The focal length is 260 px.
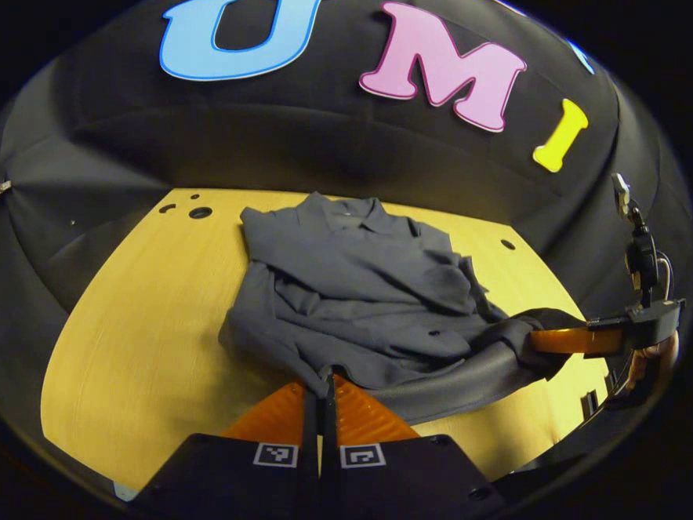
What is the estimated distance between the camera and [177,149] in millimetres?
420

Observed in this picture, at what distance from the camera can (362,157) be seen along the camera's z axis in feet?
1.724

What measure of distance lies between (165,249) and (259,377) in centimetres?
31.1

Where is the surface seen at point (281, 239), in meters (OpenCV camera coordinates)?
(-0.097, -0.035, 0.364)

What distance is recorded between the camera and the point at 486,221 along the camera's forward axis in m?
0.728

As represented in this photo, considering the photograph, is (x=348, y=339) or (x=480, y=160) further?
(x=480, y=160)

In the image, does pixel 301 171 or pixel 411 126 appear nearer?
pixel 411 126

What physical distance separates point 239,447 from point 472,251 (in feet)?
1.989

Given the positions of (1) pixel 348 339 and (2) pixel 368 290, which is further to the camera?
(2) pixel 368 290

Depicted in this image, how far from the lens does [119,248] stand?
0.332 m

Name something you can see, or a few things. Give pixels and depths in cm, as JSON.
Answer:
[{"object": "garment", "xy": [361, 294], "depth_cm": 32.6}]

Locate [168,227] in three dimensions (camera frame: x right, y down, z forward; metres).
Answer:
(-0.354, -0.077, 0.407)

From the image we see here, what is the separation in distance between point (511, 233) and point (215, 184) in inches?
35.78

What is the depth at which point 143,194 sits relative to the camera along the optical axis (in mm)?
495

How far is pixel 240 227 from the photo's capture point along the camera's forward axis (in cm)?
44.9

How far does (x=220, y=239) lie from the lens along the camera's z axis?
407mm

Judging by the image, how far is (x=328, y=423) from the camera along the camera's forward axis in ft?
0.274

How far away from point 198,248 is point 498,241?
74.0cm
